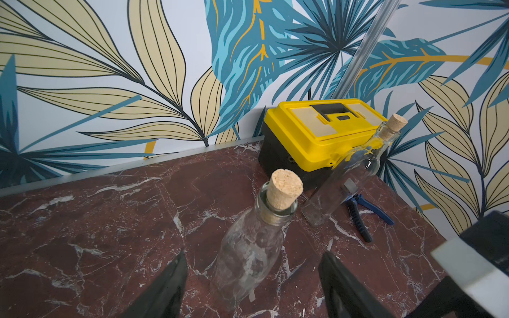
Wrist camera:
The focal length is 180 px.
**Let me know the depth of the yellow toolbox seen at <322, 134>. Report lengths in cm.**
approx. 37 cm

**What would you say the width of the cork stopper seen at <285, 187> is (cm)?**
approx. 2 cm

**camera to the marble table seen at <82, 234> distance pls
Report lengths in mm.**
approx. 306 mm

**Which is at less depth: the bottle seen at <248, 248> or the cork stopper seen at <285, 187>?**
the cork stopper

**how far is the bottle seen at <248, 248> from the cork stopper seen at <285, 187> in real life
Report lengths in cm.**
approx. 8 cm

